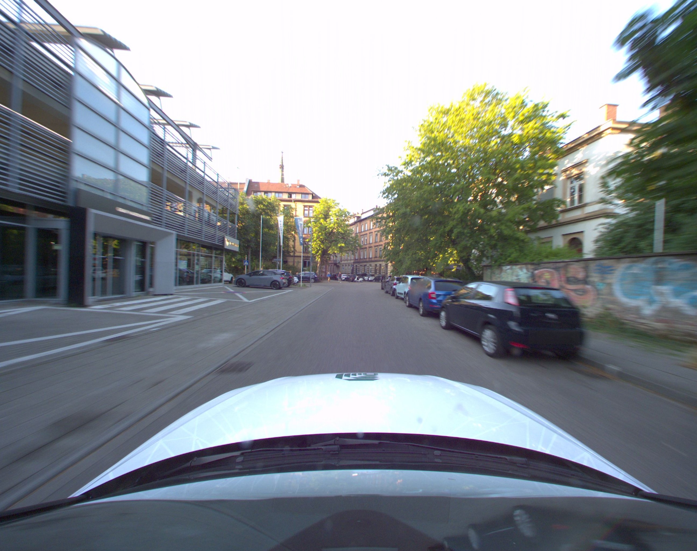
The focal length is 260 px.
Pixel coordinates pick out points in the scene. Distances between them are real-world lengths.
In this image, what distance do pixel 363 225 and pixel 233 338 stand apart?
206 feet

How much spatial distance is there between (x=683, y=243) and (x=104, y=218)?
16.1 meters

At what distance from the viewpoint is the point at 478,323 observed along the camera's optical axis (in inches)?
221

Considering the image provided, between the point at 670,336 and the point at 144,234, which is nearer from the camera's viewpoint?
the point at 670,336

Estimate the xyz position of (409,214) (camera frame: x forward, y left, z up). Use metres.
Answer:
(15.13, -3.25, 3.38)

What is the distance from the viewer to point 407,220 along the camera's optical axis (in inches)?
617

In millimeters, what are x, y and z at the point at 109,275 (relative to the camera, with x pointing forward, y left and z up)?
(11739, 10984, -76)

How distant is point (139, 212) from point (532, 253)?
1822cm

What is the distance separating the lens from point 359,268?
68.2 meters

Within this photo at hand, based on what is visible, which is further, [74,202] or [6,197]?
[74,202]

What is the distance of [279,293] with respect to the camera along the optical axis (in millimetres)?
18375

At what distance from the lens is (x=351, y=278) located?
1833 inches

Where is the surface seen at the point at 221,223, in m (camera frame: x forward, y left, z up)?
(23.80, 11.98, 4.52)

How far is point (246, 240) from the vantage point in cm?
2753

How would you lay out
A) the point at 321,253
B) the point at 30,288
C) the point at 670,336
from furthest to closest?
the point at 321,253, the point at 30,288, the point at 670,336

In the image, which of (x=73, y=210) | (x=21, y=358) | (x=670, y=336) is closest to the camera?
(x=21, y=358)

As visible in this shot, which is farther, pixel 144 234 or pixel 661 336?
pixel 144 234

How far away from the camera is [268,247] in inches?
1128

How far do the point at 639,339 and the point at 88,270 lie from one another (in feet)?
51.1

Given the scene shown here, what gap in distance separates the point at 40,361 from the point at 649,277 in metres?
12.9

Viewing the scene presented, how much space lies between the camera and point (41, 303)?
8328mm

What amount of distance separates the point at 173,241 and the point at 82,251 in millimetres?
4472

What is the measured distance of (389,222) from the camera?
17.5 meters
